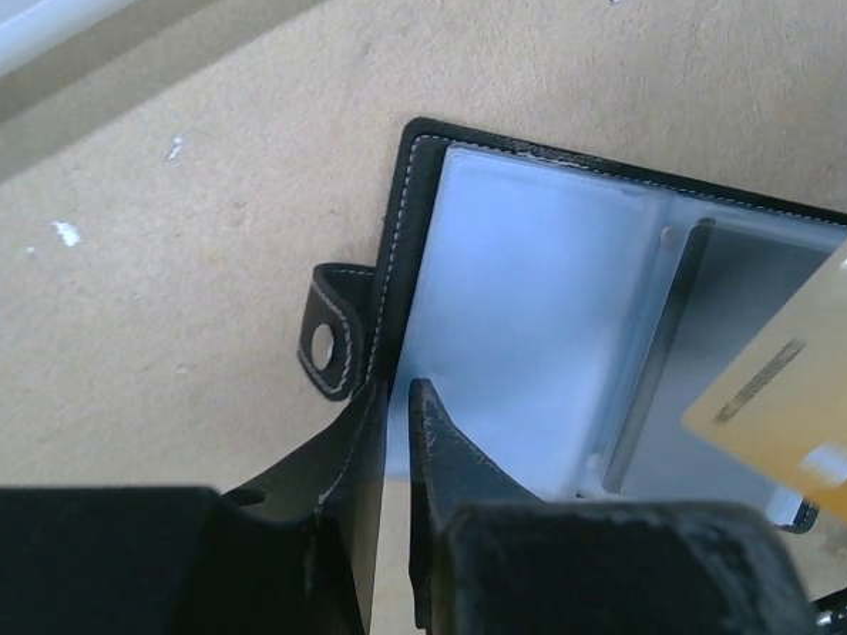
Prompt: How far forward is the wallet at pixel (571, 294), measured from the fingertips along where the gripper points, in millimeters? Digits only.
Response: 21

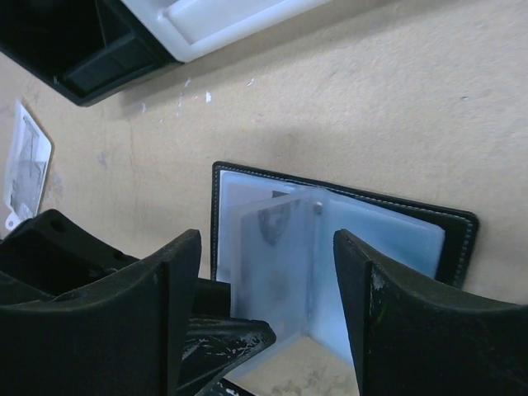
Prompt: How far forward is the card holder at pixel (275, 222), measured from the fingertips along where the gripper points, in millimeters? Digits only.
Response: 18

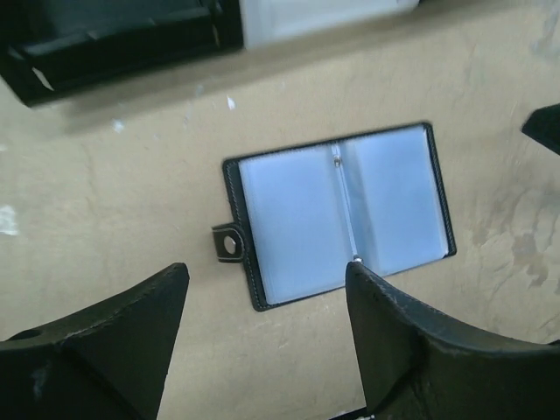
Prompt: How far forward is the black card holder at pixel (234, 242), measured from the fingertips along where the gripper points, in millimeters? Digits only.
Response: 52

